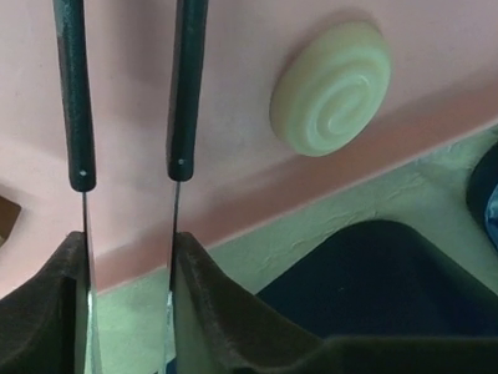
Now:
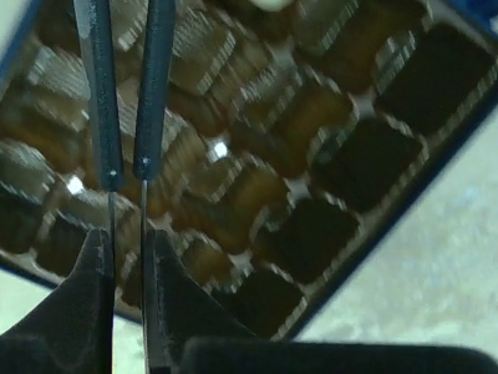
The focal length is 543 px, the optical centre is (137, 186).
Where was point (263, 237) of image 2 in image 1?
out of view
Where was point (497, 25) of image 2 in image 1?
out of view
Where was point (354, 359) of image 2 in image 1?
on the gripper
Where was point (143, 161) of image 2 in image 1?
moved
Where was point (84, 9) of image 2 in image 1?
moved
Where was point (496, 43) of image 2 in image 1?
out of view
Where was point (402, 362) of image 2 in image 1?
on the gripper
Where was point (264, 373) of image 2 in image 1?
on the gripper
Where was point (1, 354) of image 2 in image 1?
on the gripper
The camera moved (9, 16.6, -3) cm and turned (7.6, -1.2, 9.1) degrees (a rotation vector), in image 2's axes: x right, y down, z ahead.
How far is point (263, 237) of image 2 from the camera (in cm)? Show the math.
Same point in image 1: out of view, so can't triangulate
Depth by eye ≈ 28.0 cm
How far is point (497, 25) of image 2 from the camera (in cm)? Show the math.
Same point in image 1: out of view, so can't triangulate
Depth by eye ≈ 26.3 cm
